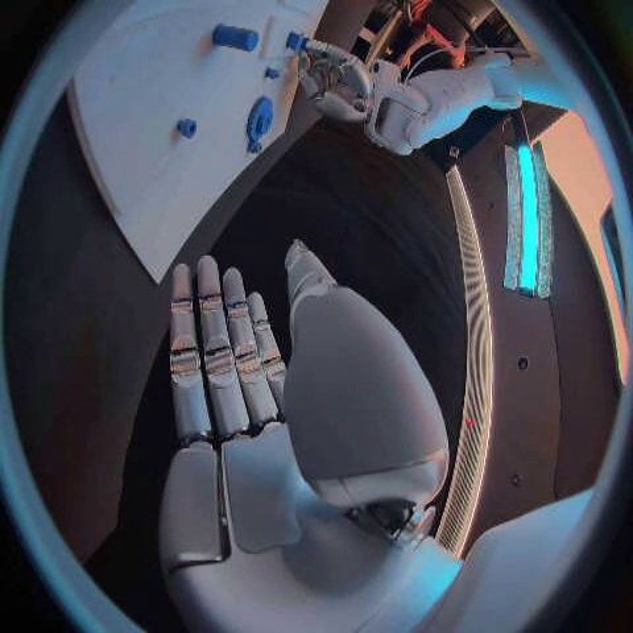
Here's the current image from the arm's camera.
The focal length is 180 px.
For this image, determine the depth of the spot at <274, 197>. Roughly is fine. 0.41 metres
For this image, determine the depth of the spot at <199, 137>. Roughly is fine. 0.13 metres
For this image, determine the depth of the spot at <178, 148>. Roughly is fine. 0.11 metres
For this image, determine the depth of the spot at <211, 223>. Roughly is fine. 0.28 metres
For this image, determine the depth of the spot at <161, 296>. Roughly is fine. 0.21 metres
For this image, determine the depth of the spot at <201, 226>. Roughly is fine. 0.25 metres
